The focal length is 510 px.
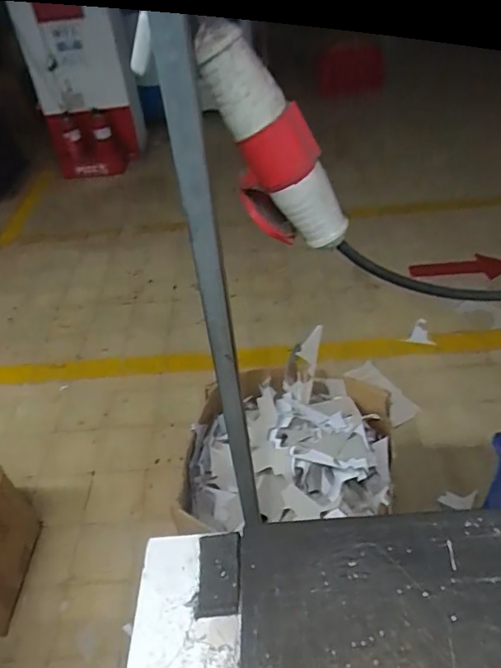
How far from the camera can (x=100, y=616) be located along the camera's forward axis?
1.528 meters

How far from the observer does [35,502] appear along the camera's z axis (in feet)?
6.155

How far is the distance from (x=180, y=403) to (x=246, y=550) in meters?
1.587

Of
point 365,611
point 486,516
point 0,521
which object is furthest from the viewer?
point 0,521

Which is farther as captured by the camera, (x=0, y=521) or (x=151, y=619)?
(x=0, y=521)

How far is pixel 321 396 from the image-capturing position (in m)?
1.476

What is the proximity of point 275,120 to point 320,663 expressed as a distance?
49.1 cm

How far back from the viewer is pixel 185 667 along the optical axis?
0.503m

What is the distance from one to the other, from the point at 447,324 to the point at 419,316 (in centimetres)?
12.3

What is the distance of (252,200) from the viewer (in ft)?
1.634

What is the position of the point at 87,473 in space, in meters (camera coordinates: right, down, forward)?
(-0.617, 0.530, 1.919)

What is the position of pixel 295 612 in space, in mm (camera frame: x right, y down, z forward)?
(45, 276, 502)

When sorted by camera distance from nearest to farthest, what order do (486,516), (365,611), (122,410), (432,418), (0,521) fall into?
(365,611) → (486,516) → (0,521) → (432,418) → (122,410)

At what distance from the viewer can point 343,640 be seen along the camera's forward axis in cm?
47.8

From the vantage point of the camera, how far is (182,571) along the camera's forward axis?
576 mm

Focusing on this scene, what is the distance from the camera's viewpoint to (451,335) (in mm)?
2148

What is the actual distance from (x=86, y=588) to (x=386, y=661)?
1406 mm

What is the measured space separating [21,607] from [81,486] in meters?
0.445

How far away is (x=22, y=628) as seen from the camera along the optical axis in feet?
4.959

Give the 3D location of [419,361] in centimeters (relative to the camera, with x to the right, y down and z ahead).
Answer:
(69.5, 11.4, 208.6)

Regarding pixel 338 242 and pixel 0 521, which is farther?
pixel 0 521

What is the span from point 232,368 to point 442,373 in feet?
5.364
